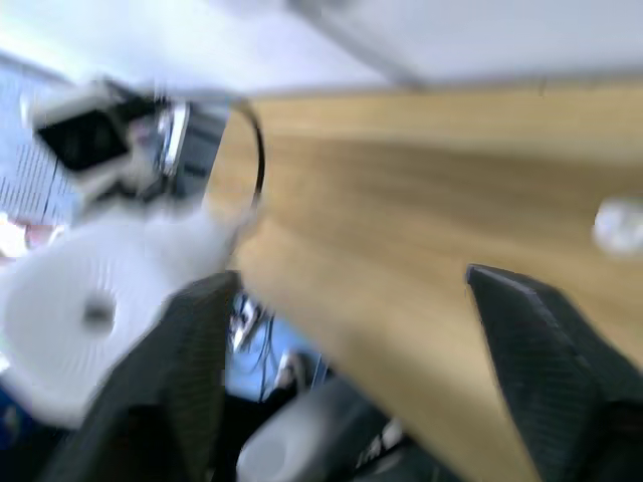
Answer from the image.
The range from the camera to the spot at pixel x=257, y=59 is 54.7 centimetres.
The range from the camera to the spot at pixel x=304, y=450 is 46.5 centimetres.
The range from the camera to the spot at pixel x=46, y=98 is 22.1 centimetres.
The range from the camera to the spot at pixel x=497, y=339 is 8.9 centimetres.
The range from the camera to the spot at pixel x=154, y=103 is 25.2 centimetres.
The range from the camera to the spot at pixel x=599, y=338 is 6.7 centimetres.
The camera's distance to the spot at pixel x=620, y=262 comes out to 23.0 centimetres.
